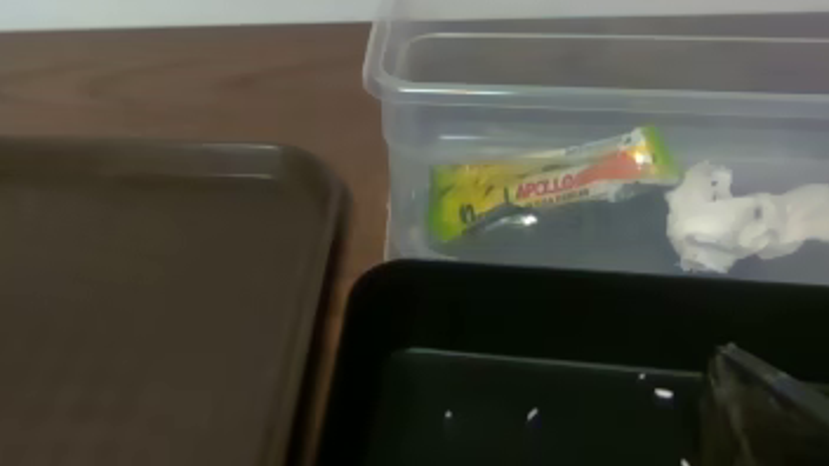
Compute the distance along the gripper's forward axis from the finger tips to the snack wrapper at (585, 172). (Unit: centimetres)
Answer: About 24.8 centimetres.
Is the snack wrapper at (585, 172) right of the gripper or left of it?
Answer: My answer: right.
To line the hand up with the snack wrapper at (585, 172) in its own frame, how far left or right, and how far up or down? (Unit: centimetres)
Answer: You'd move 12.8 centimetres to the right and 9.5 centimetres down.
